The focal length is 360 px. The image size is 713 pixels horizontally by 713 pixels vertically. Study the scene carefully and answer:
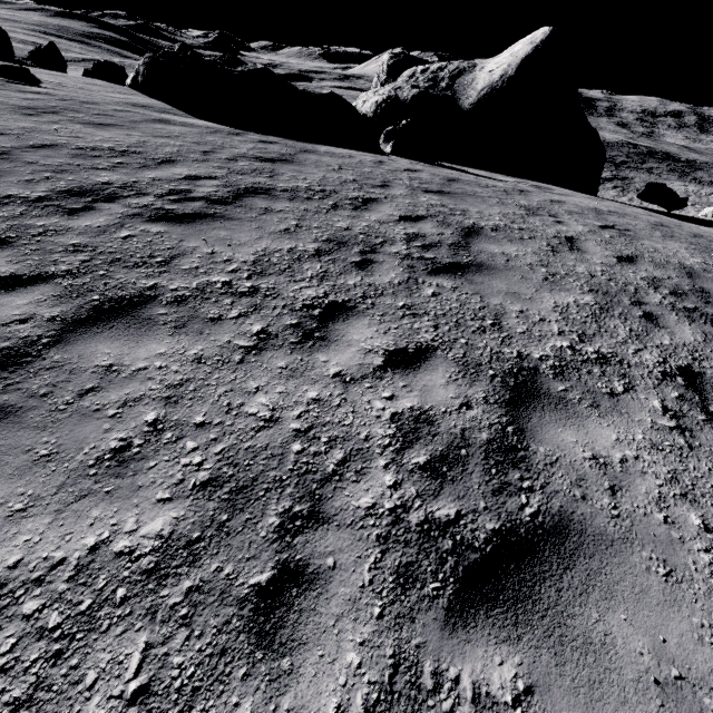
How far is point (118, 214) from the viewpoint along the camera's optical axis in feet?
16.9

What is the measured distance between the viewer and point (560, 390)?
3.56 metres

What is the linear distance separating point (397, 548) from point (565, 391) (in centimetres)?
243

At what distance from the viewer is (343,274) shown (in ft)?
15.6

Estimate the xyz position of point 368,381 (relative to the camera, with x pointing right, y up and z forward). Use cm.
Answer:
(11, -23, 328)

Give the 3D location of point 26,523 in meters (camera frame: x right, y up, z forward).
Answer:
(-1.89, -0.95, 2.04)

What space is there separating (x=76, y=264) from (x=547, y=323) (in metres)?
5.66

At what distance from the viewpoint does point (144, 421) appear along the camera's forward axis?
264 centimetres

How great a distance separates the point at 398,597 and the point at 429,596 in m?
0.18

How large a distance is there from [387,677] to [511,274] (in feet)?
17.0

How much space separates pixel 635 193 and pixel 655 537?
171 ft

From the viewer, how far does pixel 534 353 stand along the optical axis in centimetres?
398

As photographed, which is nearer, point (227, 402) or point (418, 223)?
point (227, 402)

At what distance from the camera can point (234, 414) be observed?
279 centimetres

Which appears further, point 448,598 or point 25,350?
point 25,350

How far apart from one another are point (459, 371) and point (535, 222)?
238 inches

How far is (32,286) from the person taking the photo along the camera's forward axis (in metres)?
3.65

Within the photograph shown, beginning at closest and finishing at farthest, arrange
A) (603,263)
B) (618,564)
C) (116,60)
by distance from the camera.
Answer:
1. (618,564)
2. (603,263)
3. (116,60)

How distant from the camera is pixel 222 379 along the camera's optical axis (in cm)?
306

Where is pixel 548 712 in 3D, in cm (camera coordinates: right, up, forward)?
(93, -172, 172)

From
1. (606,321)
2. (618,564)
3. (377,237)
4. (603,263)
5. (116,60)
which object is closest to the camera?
(618,564)

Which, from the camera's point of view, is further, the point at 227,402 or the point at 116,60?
the point at 116,60

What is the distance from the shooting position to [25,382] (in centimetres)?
276
